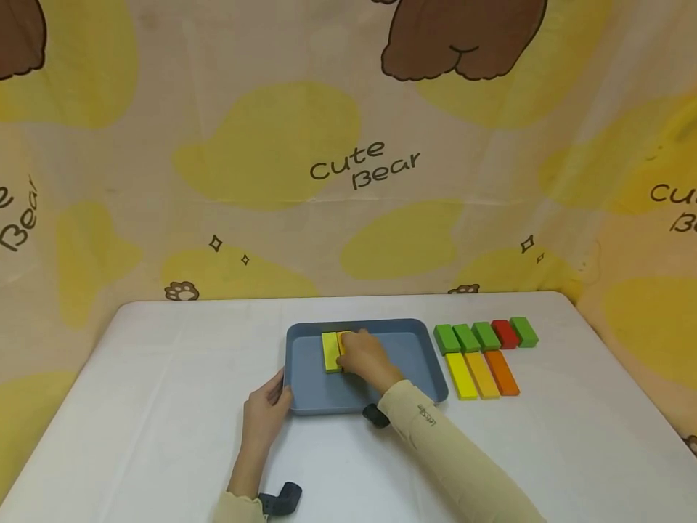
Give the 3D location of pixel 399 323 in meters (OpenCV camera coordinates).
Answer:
(0.106, 0.145, 0.726)

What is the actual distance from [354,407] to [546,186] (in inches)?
21.92

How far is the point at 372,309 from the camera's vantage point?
2.454 ft

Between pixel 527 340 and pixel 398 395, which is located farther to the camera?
pixel 527 340

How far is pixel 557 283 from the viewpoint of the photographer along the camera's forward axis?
816mm

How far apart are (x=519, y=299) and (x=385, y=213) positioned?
394mm

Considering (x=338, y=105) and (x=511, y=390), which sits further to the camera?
(x=511, y=390)

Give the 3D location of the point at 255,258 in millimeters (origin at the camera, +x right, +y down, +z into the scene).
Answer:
(-190, -8, 690)

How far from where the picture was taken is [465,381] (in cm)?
62.0

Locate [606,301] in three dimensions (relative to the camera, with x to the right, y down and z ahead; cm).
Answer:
(50.2, 8.6, 70.1)

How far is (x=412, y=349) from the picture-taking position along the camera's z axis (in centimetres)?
68.0

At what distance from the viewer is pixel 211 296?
758 millimetres

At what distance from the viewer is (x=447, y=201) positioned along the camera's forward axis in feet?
2.109

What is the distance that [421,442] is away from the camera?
448 mm

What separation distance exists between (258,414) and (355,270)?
358mm

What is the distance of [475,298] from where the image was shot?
79.2 cm

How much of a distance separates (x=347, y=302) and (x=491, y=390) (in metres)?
0.338

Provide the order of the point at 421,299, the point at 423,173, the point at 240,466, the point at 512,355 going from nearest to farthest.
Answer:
the point at 240,466 → the point at 423,173 → the point at 512,355 → the point at 421,299

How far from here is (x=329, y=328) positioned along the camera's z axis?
68.9 cm

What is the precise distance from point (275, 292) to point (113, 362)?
0.342m

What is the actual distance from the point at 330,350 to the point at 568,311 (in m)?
0.520

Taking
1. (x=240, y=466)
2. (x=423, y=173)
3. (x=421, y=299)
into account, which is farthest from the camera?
(x=421, y=299)

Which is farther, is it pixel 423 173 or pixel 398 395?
pixel 423 173
